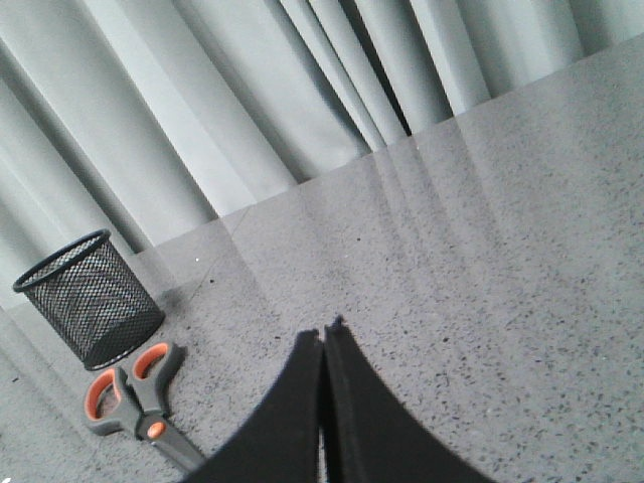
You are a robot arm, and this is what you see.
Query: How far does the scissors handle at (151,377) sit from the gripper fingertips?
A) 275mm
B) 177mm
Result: A
